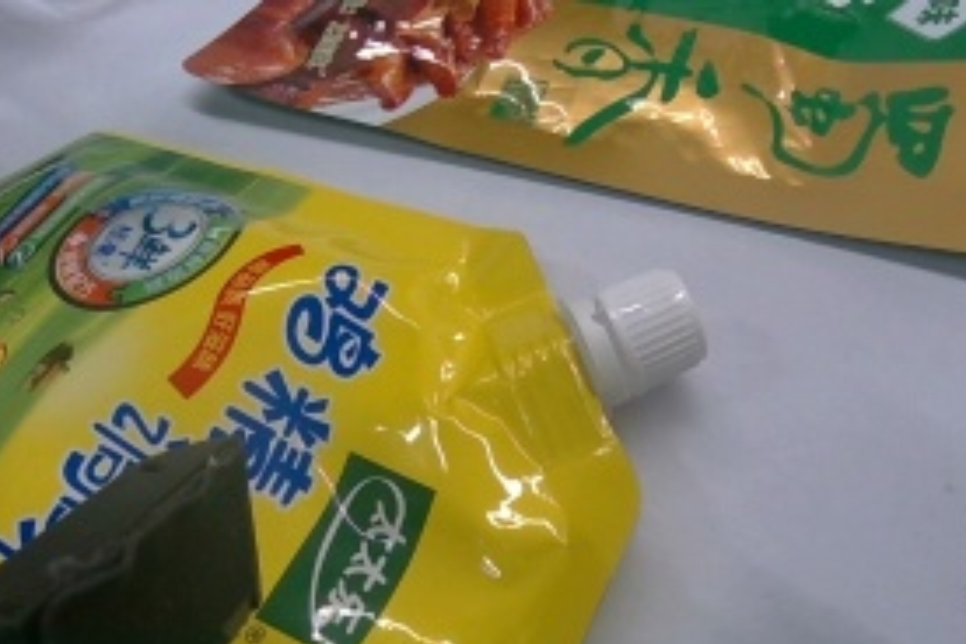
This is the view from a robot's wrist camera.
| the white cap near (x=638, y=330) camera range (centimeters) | 13.0 |
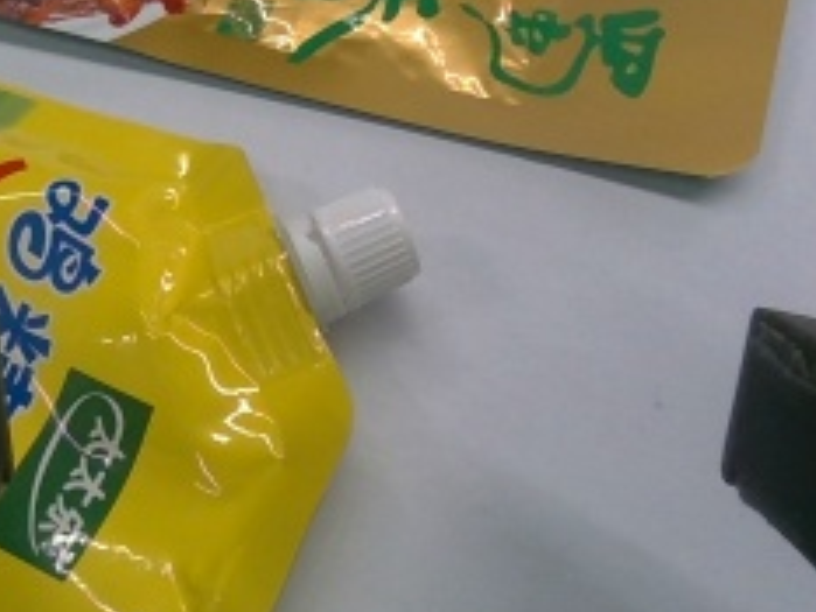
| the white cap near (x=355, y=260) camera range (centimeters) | 13.4 |
